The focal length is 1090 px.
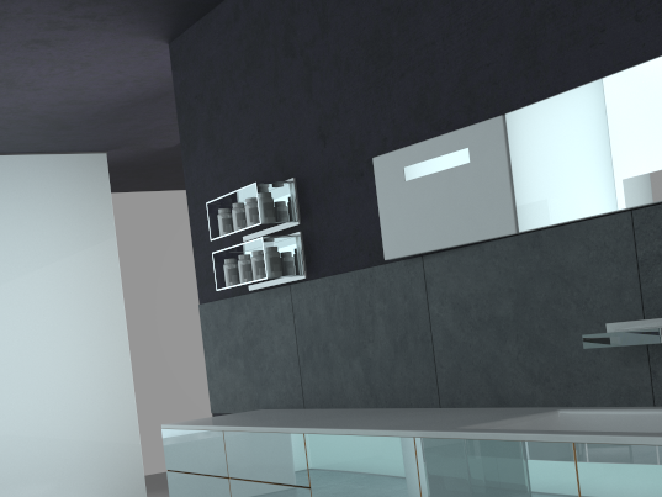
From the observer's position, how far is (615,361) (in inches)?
175

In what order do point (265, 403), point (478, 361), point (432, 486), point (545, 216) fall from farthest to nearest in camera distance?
point (265, 403) > point (478, 361) > point (545, 216) > point (432, 486)

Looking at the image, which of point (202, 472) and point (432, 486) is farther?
point (202, 472)

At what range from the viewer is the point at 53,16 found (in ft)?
23.6

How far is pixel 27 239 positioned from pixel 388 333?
6.46 m

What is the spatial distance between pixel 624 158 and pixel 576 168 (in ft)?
0.87

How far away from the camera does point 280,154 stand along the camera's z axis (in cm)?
680

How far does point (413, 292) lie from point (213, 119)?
2555mm

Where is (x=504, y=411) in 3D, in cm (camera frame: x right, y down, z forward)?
(78, 73, 487)

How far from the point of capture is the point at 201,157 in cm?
780

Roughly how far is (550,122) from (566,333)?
0.89m

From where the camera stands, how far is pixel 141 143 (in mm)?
11667

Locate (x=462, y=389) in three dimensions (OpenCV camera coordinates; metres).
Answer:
(0.64, 0.69, 5.33)

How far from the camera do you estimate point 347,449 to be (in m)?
4.90

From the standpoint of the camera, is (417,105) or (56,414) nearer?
(417,105)

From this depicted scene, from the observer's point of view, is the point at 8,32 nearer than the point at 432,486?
No

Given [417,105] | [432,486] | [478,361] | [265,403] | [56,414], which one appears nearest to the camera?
[432,486]

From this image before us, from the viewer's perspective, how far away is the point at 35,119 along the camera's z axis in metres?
9.95

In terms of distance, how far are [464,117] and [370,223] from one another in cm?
97

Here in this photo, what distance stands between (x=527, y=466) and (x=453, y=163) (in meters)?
1.81

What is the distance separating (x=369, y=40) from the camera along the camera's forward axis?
232 inches

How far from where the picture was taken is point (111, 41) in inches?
311

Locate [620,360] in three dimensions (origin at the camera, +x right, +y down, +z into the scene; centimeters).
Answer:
(117, 45, 443)
